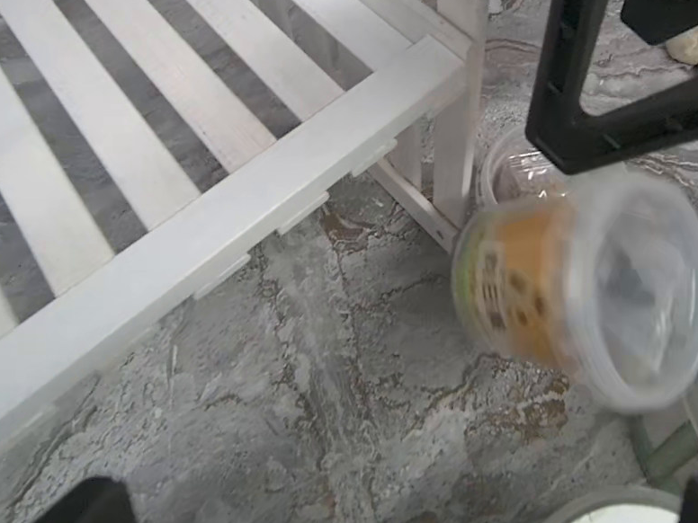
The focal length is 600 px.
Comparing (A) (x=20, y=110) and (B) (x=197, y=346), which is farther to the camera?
(B) (x=197, y=346)

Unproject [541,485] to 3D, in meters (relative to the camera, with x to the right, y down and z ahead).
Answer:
(0.086, 0.091, 0.276)

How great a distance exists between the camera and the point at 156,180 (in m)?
0.21

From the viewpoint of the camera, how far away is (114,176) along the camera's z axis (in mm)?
212

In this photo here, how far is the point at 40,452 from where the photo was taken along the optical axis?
0.31 m

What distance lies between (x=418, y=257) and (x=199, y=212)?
0.539 ft

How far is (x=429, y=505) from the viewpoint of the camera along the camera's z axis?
27.9 centimetres

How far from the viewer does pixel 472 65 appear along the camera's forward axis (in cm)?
20.8

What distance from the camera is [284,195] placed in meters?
0.19

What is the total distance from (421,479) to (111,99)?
19.8 centimetres

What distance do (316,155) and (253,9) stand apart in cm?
8.5

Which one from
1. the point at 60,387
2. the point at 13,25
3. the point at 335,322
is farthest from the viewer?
the point at 335,322

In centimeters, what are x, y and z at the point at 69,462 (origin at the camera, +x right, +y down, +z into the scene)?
(-12.6, 8.3, 30.8)

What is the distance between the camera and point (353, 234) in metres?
0.34

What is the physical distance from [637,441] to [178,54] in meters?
0.25

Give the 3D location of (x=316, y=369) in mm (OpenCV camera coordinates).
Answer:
(-14, 47, 311)

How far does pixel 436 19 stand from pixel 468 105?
0.04 meters

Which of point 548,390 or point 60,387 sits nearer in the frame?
point 60,387

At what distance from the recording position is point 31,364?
173 millimetres

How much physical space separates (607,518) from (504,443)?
0.316 ft

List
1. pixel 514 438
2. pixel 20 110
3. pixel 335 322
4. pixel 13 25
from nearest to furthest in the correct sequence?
pixel 20 110, pixel 13 25, pixel 514 438, pixel 335 322

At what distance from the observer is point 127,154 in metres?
0.21
